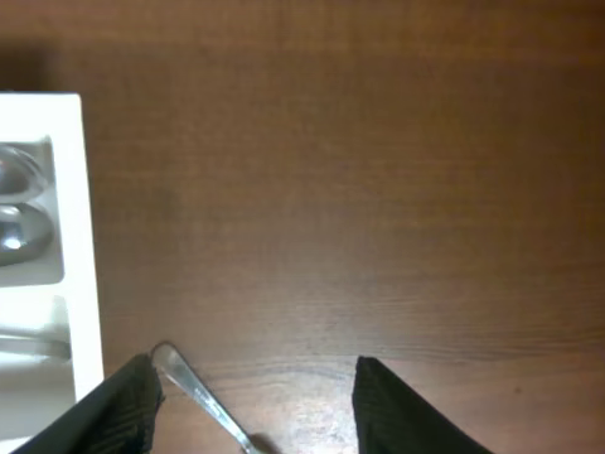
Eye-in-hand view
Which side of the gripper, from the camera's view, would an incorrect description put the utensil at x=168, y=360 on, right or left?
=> right
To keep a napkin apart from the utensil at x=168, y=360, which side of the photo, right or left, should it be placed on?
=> right
